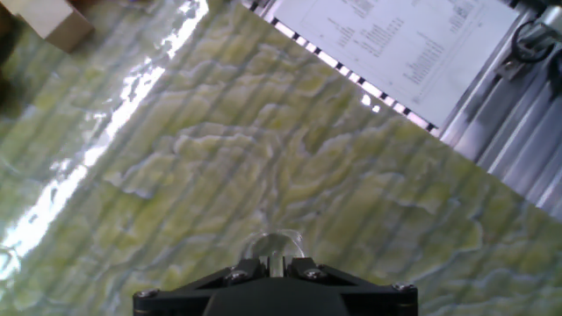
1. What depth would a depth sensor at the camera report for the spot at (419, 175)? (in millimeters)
The spot at (419, 175) sits about 567 mm away.
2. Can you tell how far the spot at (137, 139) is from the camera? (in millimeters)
Looks like 596 mm.
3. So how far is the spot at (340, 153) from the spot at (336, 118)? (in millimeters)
Somewhere around 52 mm.
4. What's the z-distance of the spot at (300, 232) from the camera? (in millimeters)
I'd estimate 568 mm.
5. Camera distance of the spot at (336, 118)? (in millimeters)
The depth is 582 mm.
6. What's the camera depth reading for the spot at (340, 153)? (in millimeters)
577 mm, roughly.
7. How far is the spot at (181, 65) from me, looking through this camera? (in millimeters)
604 mm, roughly.
